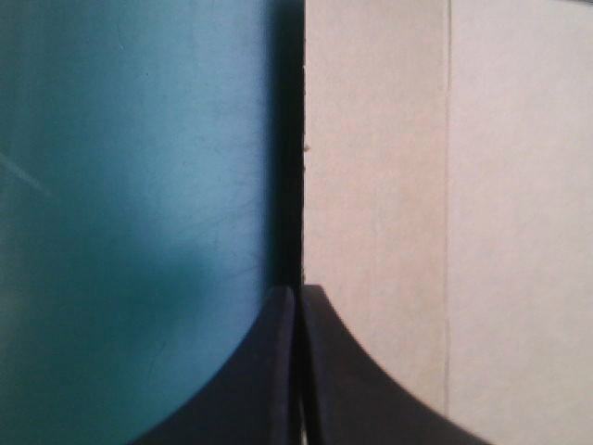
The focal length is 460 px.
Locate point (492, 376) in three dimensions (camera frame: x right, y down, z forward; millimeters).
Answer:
(112, 99, 260)

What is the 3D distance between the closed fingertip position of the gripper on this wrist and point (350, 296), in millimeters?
119

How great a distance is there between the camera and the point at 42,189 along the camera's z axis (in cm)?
19.4

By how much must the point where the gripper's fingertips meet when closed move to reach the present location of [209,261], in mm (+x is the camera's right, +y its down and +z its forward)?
(-40, -3, 93)

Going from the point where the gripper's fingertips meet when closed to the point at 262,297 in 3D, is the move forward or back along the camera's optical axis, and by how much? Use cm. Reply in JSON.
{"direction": "forward", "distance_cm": 10.0}

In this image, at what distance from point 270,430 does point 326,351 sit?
1.00 inches

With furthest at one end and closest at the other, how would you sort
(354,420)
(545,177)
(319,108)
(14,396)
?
1. (545,177)
2. (319,108)
3. (14,396)
4. (354,420)

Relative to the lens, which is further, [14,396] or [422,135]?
[422,135]

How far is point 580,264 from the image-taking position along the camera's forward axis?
281 mm

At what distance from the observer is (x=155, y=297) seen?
20.5 centimetres

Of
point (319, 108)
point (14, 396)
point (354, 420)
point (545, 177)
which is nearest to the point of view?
point (354, 420)

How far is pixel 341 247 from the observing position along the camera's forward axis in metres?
0.234

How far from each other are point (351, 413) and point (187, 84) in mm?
182

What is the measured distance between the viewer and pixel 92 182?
200 millimetres

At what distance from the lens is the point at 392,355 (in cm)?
24.1

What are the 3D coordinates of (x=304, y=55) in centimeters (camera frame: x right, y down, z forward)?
(0.6, -7.4, 23.3)

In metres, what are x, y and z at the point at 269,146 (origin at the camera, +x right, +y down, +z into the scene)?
(-0.012, -0.026, 0.225)

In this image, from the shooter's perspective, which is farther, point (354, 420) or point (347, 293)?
point (347, 293)

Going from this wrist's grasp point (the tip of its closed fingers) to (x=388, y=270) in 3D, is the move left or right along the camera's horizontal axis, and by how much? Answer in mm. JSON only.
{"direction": "right", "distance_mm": 49}

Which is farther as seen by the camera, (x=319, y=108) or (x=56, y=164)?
(x=319, y=108)

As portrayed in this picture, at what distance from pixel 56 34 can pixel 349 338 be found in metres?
0.187

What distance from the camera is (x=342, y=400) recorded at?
0.069m

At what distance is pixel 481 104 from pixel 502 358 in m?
0.145

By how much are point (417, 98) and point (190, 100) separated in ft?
0.399

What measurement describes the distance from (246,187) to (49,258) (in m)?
0.089

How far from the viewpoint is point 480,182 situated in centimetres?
26.1

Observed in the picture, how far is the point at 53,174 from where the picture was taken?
0.643 ft
